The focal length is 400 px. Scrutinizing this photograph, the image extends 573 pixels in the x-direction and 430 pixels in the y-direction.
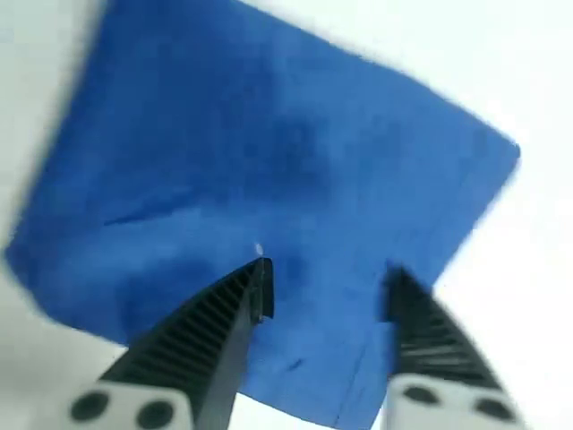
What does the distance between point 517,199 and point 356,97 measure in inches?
3.36

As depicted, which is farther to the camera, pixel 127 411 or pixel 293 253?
pixel 293 253

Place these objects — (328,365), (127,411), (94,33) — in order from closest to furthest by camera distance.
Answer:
1. (127,411)
2. (94,33)
3. (328,365)

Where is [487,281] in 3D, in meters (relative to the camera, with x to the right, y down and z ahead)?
(0.090, 0.031, 0.188)

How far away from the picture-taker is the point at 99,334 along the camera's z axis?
19.0cm

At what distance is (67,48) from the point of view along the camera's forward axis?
159mm

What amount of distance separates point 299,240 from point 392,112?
0.067 metres

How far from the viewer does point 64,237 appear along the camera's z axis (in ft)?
0.583

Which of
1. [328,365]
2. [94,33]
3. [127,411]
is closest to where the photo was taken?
[127,411]

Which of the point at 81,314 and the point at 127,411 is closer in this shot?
the point at 127,411

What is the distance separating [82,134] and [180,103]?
0.043 metres

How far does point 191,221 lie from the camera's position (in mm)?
176

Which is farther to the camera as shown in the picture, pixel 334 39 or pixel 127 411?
pixel 334 39

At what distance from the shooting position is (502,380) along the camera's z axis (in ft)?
0.661

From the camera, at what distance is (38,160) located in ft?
0.556

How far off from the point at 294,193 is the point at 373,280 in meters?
0.055

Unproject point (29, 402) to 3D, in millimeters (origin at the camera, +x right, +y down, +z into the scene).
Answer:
(-130, 92, 198)

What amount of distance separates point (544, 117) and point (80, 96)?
192 millimetres

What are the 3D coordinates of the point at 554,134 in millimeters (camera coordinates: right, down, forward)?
(111, -34, 173)

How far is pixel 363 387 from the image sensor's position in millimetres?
200

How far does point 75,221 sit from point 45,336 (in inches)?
2.35

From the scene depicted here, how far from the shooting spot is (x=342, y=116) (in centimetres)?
16.6

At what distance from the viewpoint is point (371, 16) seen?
0.160 metres
